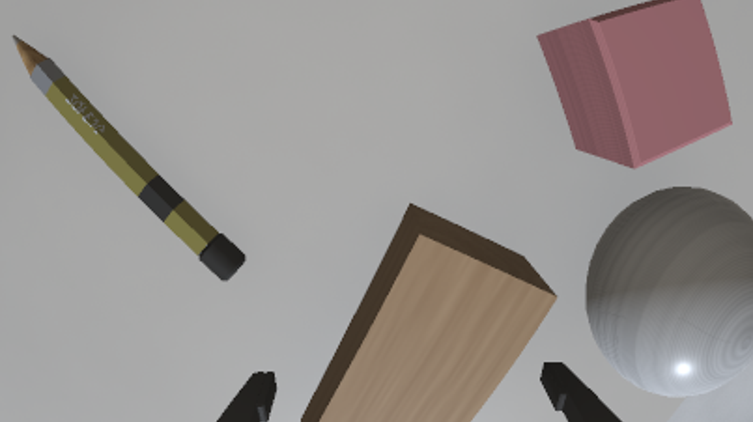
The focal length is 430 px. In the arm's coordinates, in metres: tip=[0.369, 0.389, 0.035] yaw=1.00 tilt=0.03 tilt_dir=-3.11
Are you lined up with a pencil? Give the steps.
Pencil: pixel (131, 167)
Where the gripper would land: (407, 340)
Offset right in the image ≈ -0.076 m
Offset up in the image ≈ 0.059 m
Image right, in the arm's axes = (cos(yaw), sin(yaw)) = (cos(1.00), sin(1.00)) = (0.540, 0.841)
Image up, in the arm's axes = (-sin(yaw), cos(yaw)) = (-0.841, 0.540)
Move = offset right · image right + offset up · image up = -0.076 · (0.540, 0.841) + 0.059 · (-0.841, 0.540) = (-0.091, -0.032) m
Target = tip + move = (0.369, 0.389) + (-0.091, -0.032) = (0.278, 0.357) m
Length of the move = √((-0.091)² + (-0.032)²) = 0.096 m
Lined up (within 0.02 m)? 0.096 ≥ 0.02, so no
